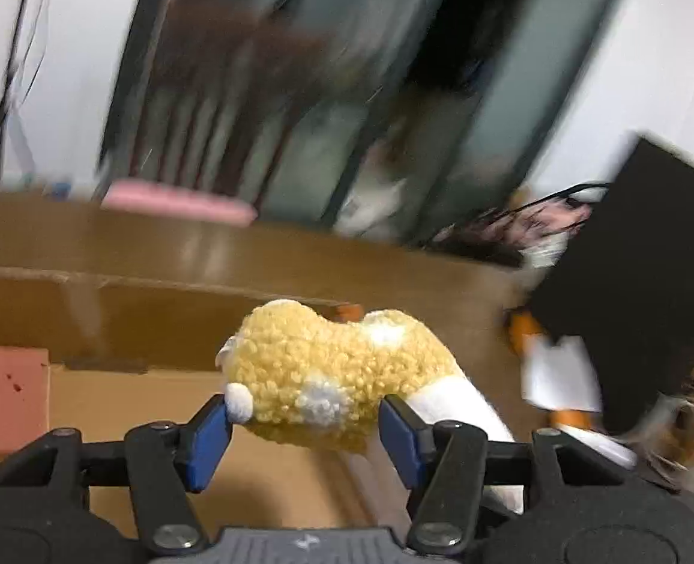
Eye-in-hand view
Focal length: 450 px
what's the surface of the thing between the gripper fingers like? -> it has a bumpy, curly, fleece-like texture with some white patches.
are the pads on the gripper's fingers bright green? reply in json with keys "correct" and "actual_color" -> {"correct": false, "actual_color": "blue"}
What distance separates the plush @ [329, 369] from the camera? -> From where the picture was taken, the plush @ [329, 369] is about 0.15 meters away.
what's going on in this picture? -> a black gripper is holding a fuzzy yellow and white soft toy above an open cardboard box, with a blurry room behind it.
